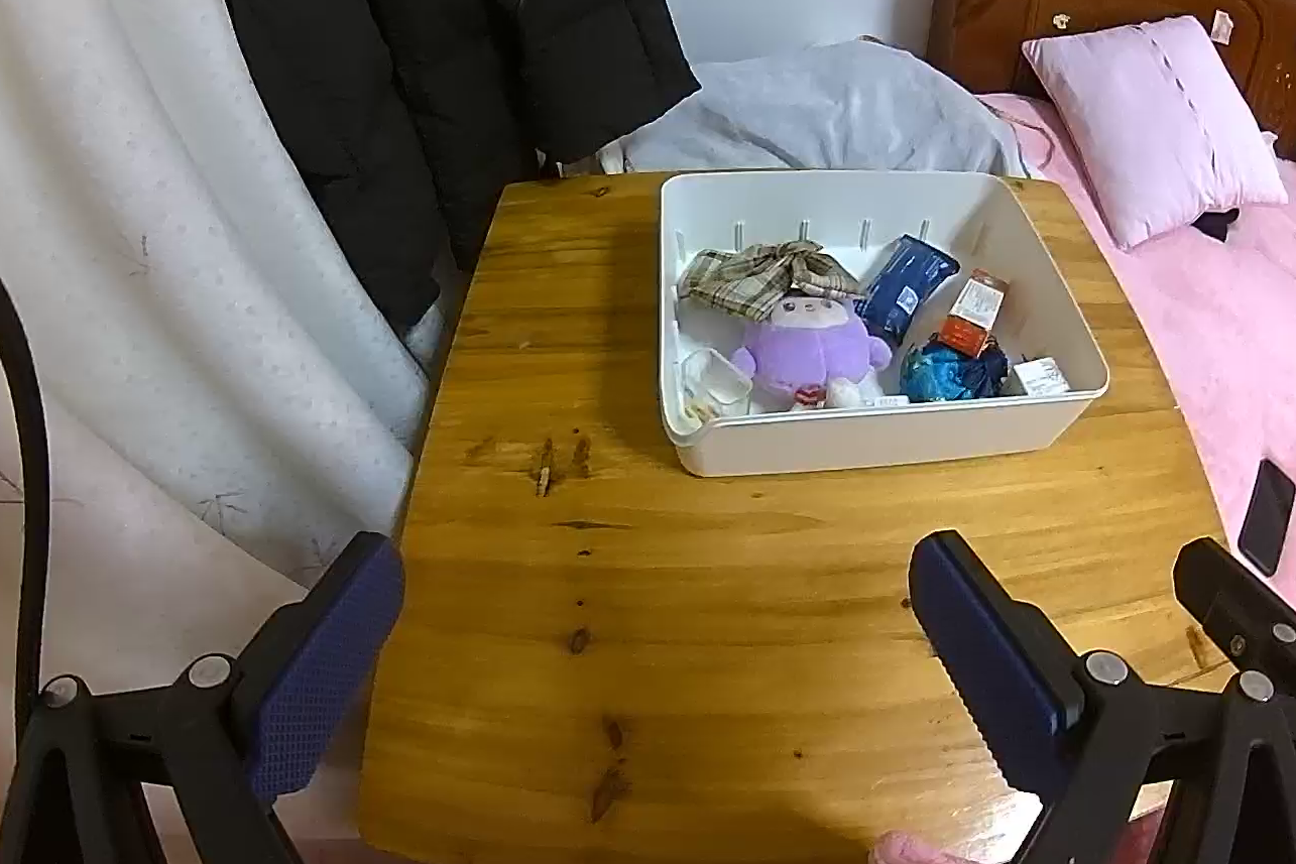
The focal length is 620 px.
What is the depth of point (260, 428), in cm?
36.5
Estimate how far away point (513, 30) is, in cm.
49.5
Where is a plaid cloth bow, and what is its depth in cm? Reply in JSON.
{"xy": [746, 281], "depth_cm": 43.7}
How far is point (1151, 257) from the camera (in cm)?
63.9
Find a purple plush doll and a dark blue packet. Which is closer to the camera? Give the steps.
Purple plush doll: pixel (813, 349), depth ~ 40.4 cm
Dark blue packet: pixel (914, 267), depth ~ 47.4 cm
Compare the depths: 40.4 < 47.4
Closer: purple plush doll
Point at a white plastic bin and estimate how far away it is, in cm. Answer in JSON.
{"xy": [852, 213], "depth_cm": 51.3}
